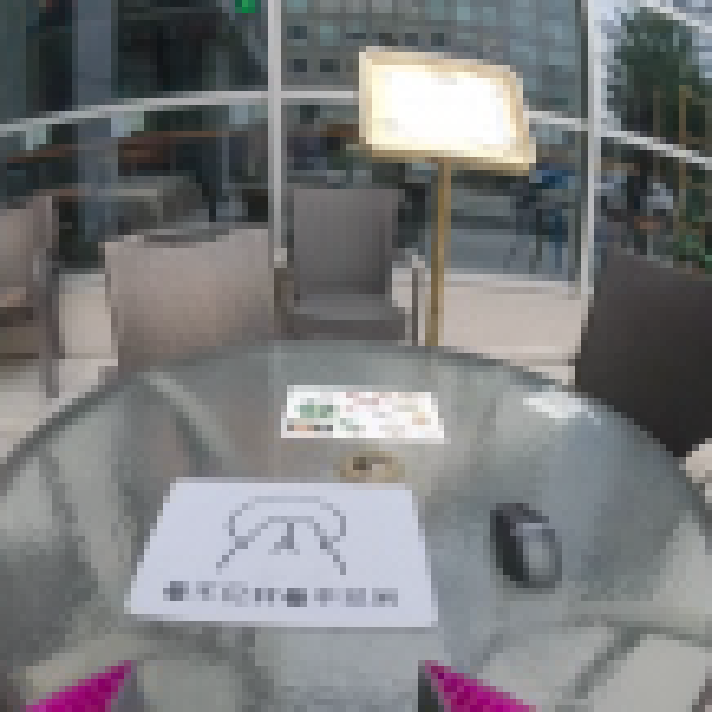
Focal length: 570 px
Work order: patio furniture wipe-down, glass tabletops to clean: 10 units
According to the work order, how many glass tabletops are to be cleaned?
10 units
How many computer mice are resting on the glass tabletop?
One
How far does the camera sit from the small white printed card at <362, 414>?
0.81 m
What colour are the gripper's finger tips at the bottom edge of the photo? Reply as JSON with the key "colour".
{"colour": "magenta"}
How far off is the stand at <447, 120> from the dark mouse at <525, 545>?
1.13 m
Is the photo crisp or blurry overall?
Blurry
